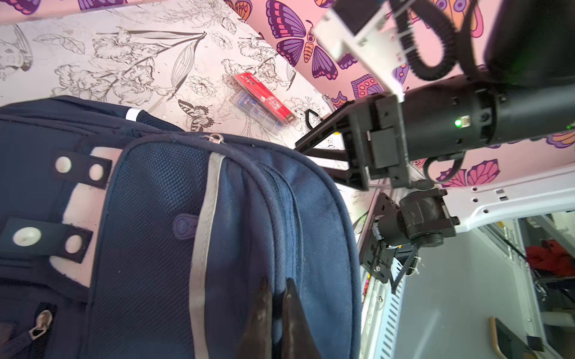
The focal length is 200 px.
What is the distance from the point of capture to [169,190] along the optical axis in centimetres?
12.6

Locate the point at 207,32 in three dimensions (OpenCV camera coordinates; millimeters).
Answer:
(-178, -350, 527)

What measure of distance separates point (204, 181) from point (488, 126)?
20.0 centimetres

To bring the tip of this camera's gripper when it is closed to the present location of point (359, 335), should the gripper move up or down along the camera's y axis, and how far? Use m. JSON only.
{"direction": "down", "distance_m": 0.022}

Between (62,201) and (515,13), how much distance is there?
1.172ft

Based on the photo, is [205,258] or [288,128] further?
[288,128]

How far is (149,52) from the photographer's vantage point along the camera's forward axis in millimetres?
425

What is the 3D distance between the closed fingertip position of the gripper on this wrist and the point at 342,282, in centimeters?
3.4

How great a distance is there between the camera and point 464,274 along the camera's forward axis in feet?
1.687

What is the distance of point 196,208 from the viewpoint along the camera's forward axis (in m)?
0.121

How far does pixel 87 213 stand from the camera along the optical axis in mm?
194

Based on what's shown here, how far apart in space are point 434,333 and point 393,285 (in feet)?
0.397

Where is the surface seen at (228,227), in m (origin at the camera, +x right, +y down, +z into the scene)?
(-0.025, 0.025, 0.106)

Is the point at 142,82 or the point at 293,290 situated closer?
the point at 293,290

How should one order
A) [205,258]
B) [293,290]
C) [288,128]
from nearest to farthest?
[293,290] < [205,258] < [288,128]

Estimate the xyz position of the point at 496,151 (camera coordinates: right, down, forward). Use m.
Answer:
(0.573, -0.058, 0.523)

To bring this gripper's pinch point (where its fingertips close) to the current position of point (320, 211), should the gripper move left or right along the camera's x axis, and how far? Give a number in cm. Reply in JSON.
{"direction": "right", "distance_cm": 2.4}

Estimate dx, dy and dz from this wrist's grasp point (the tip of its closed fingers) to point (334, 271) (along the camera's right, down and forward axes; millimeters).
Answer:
(30, -5, 7)

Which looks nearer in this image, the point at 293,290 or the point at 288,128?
the point at 293,290

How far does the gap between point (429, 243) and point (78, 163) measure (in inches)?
19.75

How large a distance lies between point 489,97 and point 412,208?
265 millimetres

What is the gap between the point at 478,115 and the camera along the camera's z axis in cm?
14.3

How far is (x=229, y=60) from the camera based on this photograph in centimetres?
51.5

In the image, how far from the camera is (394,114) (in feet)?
0.463

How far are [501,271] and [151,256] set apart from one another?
88.4 cm

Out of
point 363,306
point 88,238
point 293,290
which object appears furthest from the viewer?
point 363,306

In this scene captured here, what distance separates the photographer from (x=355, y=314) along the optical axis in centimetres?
9.8
